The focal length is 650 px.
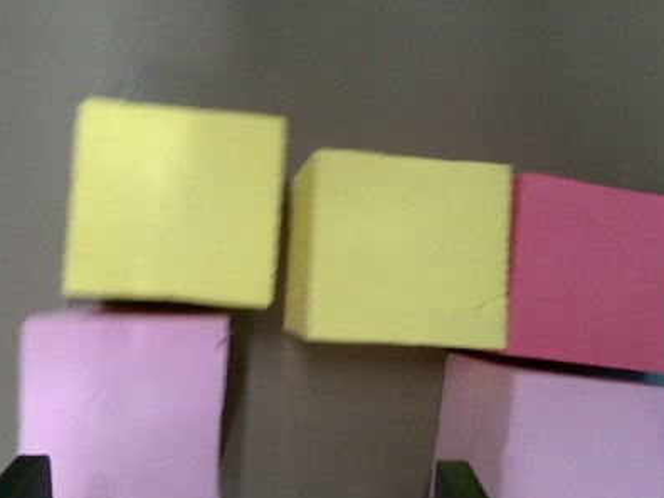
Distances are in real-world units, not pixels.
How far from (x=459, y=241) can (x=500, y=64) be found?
0.110 m

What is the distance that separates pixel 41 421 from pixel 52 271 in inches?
3.06

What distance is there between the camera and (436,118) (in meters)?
0.276

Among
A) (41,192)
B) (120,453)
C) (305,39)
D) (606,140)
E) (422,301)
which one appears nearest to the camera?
(120,453)

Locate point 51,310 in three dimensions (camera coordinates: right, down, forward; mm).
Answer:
(-107, 23, 240)

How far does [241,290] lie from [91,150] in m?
0.061

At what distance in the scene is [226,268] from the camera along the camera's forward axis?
0.195 m

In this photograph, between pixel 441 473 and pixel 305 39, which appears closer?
pixel 441 473

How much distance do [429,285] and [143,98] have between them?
13.5 cm

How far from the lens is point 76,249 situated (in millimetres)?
187

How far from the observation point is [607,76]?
0.292 meters

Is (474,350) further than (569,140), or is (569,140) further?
(569,140)

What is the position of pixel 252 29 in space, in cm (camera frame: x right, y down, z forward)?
(-3.2, -8.9, 26.3)

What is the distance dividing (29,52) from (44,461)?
0.170 m

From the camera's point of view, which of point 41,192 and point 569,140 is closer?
point 41,192

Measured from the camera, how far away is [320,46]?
268 mm

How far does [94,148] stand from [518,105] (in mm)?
179

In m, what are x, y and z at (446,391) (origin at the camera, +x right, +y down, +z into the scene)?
(0.045, 0.057, 0.263)

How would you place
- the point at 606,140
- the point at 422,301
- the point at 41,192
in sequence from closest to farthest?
the point at 422,301, the point at 41,192, the point at 606,140

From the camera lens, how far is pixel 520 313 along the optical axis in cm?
21.1

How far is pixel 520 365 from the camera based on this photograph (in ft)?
0.736

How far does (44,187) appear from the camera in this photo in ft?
0.797

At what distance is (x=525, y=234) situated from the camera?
0.213 metres
